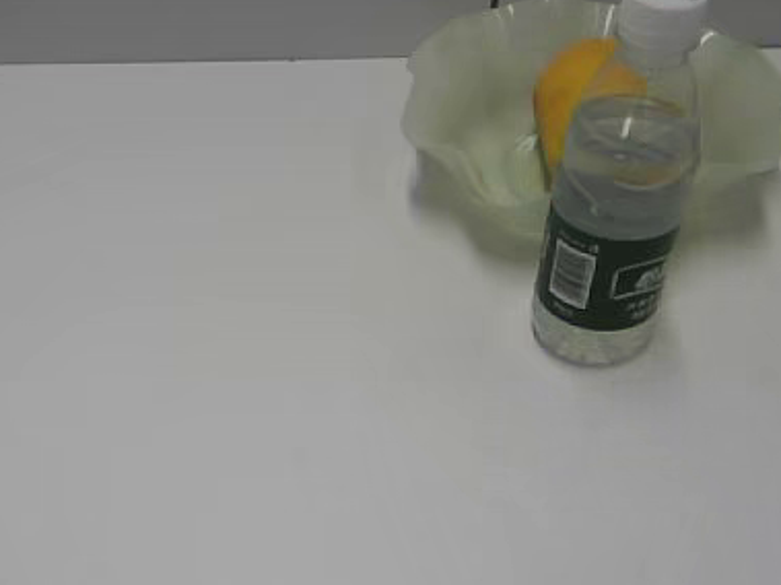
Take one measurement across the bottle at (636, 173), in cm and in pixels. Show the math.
Physical size ≈ 5.3 cm
Edges: (564, 154), (689, 187)
Size in the image = √((689 − 564)² + (187 − 154)²) = 129 px
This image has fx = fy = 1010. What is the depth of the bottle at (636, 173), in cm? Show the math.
Distance = focal length × physical size ÷ size in the image = 1010 × 5.3 ÷ 129 = 41.5 cm
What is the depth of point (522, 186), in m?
0.584
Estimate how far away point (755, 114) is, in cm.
55.3
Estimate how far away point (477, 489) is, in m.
0.437
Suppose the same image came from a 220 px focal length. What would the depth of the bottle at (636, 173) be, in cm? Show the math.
Distance = focal length × physical size ÷ size in the image = 220 × 5.3 ÷ 129 = 9.0 cm
